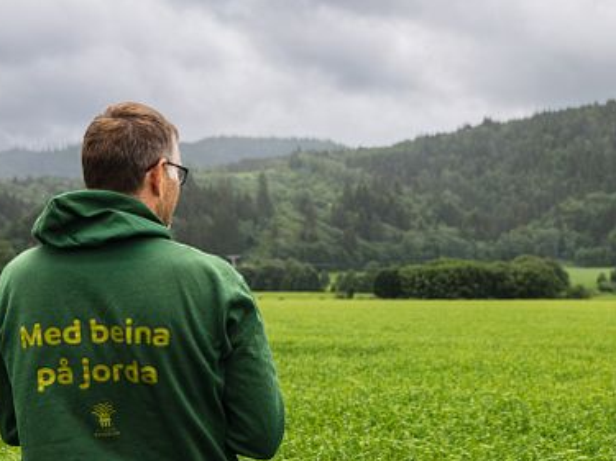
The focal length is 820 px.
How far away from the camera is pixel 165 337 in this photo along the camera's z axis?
9.94 ft

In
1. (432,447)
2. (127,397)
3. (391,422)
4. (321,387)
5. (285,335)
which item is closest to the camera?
(127,397)

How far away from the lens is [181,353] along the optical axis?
3064 mm

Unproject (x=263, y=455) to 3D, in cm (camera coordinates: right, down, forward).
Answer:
(-18, 91, 331)

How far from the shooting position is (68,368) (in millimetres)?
3130

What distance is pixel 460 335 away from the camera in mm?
37163

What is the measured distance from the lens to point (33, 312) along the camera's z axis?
10.4 ft

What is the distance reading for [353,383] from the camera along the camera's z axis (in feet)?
65.9

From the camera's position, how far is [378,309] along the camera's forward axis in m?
65.1

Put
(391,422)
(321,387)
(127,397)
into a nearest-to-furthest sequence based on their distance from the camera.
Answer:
1. (127,397)
2. (391,422)
3. (321,387)

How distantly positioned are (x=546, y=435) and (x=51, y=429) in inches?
462

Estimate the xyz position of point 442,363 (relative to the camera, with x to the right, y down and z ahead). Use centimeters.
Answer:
(412, 408, 2500)

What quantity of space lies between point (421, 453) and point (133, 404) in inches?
361

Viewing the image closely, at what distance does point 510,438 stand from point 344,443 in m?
2.76

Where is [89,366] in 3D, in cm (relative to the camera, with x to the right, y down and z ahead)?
(-82, 51, 309)

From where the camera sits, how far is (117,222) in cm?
308

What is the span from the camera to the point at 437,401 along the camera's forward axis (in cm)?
1697

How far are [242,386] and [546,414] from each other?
13253 millimetres

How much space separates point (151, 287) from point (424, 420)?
39.5 ft

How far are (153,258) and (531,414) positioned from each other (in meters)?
13.5

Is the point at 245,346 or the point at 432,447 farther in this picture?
the point at 432,447

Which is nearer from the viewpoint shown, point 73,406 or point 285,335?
point 73,406

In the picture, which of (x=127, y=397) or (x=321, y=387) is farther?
(x=321, y=387)
